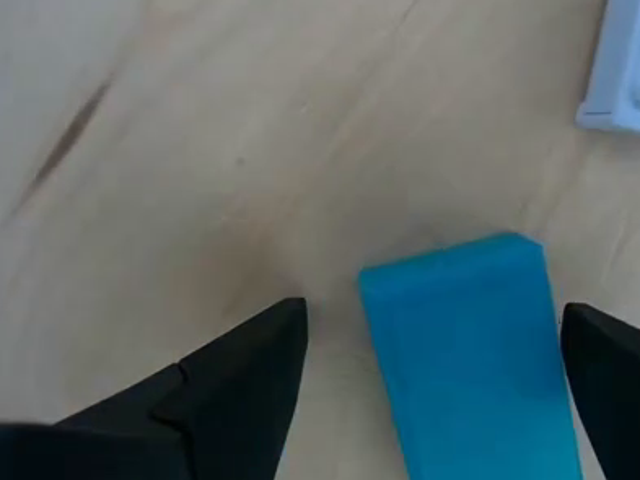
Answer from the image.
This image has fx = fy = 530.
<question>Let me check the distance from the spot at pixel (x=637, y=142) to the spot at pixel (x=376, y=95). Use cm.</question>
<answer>5.6 centimeters.</answer>
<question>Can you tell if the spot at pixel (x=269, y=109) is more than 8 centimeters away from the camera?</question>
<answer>Yep.</answer>
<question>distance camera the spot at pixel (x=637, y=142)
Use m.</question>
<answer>0.103 meters.</answer>
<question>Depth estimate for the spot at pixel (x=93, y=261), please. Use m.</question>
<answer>0.110 meters.</answer>
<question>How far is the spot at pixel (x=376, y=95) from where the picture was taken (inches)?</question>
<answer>4.0 inches.</answer>
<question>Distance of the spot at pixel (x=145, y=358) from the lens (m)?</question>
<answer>0.114 meters.</answer>
